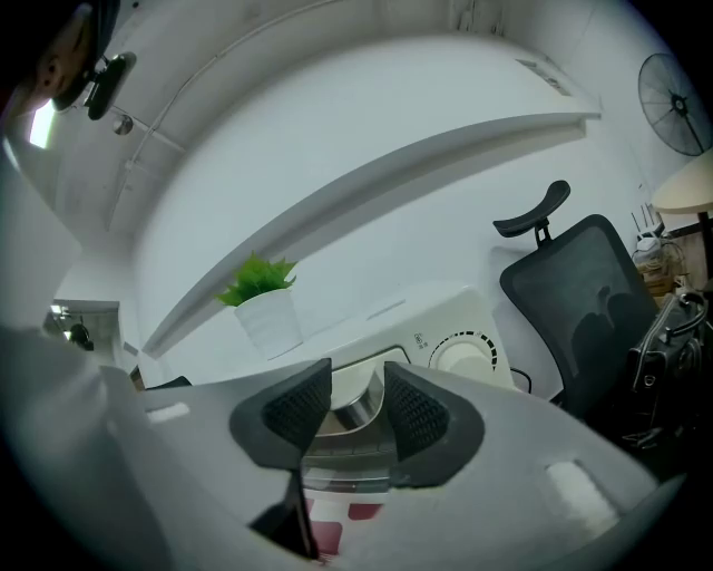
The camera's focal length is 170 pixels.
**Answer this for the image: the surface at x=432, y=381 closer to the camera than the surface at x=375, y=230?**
Yep

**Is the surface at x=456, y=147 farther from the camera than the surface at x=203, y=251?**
Nope

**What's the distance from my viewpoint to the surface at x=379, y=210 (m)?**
0.666

